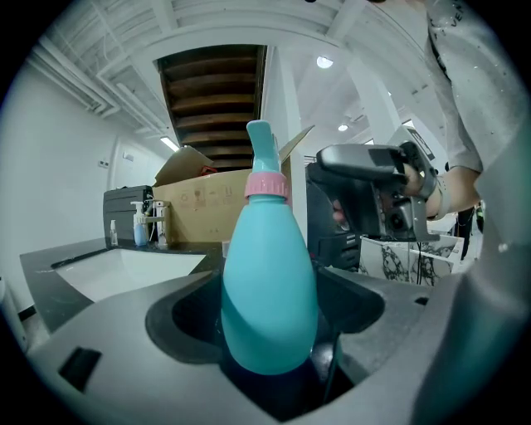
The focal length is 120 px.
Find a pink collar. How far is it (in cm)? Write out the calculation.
Location: (267, 187)
Endpoints: (246, 185), (287, 187)
Size in the image = √((287 - 246)² + (187 - 185)²) = 41 px
Physical size ≈ 2.7 cm
Depth = focal length · physical size / size in the image = 120 · 2.7 / 41 = 7.9 cm
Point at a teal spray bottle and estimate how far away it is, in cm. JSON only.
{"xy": [270, 275], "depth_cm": 6.1}
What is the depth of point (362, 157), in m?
0.090
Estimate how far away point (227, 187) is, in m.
0.439
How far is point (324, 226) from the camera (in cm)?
88.1
